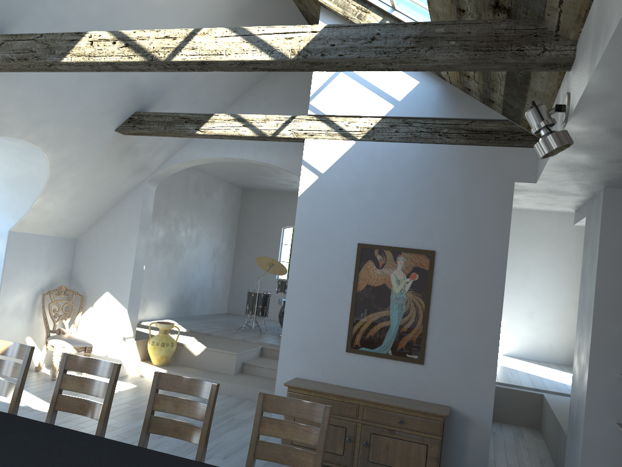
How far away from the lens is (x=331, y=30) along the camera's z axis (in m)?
3.38

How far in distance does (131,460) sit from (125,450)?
129 millimetres

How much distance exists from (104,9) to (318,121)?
2.20 meters

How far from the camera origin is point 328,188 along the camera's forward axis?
5.36 m

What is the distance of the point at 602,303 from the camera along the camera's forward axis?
4.53m

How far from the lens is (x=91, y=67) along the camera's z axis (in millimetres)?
4052

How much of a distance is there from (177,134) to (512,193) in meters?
3.58

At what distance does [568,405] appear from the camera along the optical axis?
21.9ft

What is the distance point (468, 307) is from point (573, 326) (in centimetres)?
670

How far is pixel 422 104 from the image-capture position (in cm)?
515

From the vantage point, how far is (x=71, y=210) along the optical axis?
23.3 feet

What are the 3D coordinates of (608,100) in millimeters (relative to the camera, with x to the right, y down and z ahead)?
(1436, -644, 2602)

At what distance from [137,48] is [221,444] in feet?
12.0

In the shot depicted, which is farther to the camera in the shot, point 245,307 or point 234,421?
point 245,307

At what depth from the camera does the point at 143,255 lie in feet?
25.0

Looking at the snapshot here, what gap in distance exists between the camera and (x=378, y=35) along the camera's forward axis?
328 cm

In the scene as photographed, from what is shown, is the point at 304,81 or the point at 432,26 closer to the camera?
the point at 432,26

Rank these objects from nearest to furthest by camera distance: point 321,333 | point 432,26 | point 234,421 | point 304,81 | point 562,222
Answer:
1. point 432,26
2. point 321,333
3. point 234,421
4. point 304,81
5. point 562,222

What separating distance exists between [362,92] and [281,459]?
355 centimetres

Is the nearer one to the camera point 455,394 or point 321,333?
point 455,394

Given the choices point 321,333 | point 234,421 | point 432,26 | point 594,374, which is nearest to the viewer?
point 432,26

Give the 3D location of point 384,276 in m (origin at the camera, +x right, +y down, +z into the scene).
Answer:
(0.69, 0.41, 5.10)

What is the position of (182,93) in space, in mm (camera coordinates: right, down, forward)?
(-1526, -1655, 6396)
